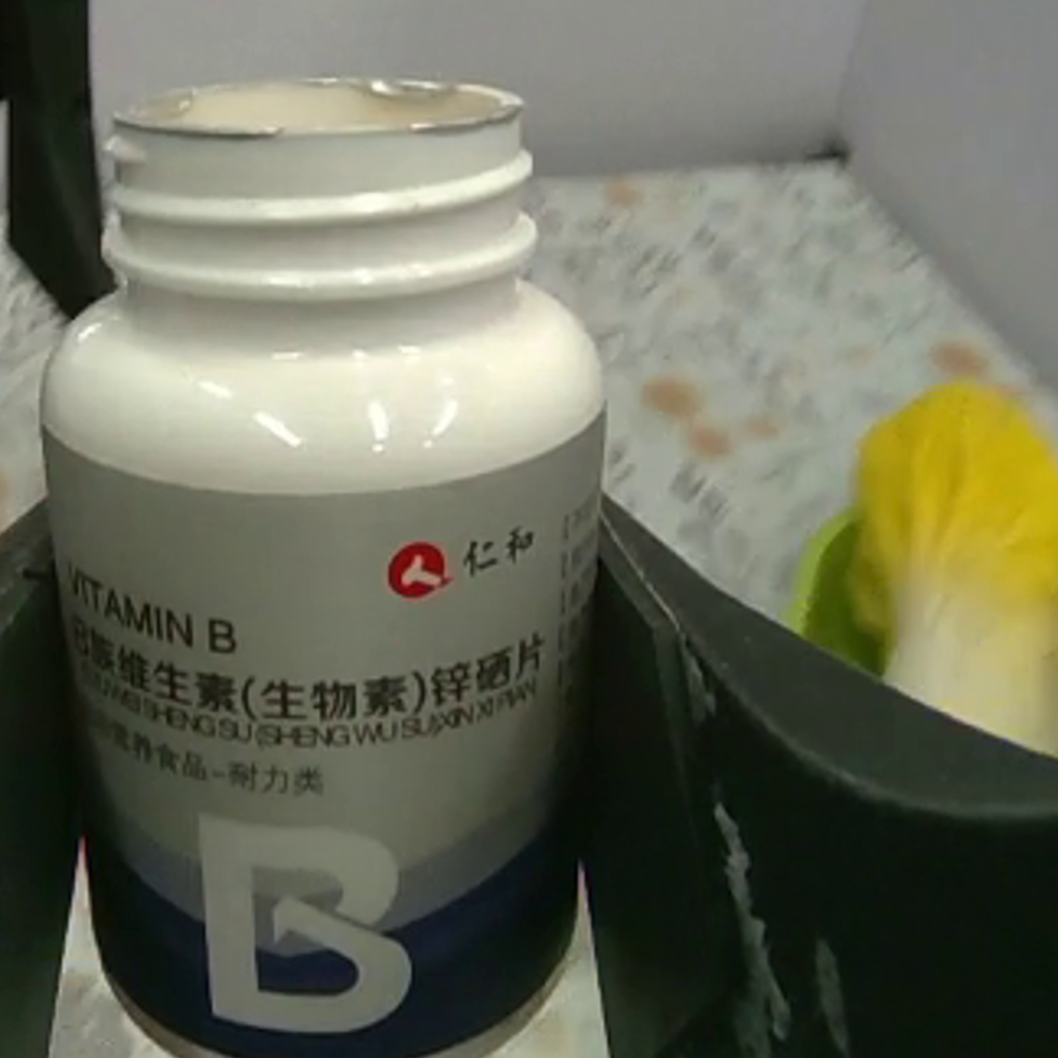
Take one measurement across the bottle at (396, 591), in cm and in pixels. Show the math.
Physical size ≈ 4.5 cm
Edge pixels: (60, 591), (589, 591)
Size in the image = 589 − 60 = 529 px
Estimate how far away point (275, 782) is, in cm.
10.0
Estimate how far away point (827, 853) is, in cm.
6.5
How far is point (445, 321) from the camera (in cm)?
9.8
